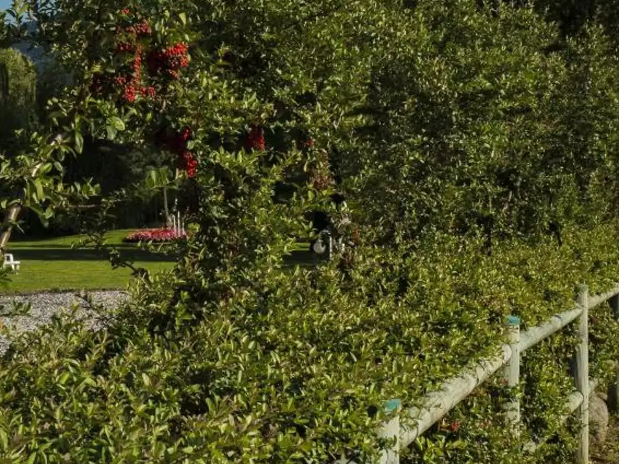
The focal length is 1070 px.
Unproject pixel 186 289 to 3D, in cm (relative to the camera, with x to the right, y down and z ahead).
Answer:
(-46, 21, 393)

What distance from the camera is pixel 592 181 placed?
9732mm

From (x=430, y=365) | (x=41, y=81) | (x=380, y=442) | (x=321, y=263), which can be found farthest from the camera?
(x=41, y=81)

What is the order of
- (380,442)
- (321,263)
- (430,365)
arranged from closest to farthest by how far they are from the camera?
1. (380,442)
2. (430,365)
3. (321,263)

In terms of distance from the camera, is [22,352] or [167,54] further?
[167,54]

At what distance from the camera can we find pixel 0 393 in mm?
2118

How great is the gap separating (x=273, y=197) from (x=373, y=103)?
2864 millimetres

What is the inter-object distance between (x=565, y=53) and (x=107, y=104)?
1092 cm

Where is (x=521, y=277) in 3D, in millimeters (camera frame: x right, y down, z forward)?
(1068, 236, 5544)

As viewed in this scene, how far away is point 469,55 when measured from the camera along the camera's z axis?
7.25 m

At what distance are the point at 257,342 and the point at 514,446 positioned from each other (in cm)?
177

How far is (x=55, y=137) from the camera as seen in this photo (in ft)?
11.6

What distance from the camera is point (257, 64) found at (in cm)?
504

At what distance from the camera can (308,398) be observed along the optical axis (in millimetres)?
2605

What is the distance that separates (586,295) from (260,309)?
327cm

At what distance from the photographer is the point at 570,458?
248 inches

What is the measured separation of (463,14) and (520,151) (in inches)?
45.3

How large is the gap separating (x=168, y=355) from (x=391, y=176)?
4302 mm

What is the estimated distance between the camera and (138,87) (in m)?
3.86

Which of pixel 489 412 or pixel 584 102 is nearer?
pixel 489 412

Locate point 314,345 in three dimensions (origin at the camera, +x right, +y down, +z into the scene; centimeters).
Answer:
(1, 34, 324)

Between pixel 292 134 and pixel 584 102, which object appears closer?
pixel 292 134

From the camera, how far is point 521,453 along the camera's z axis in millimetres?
4655
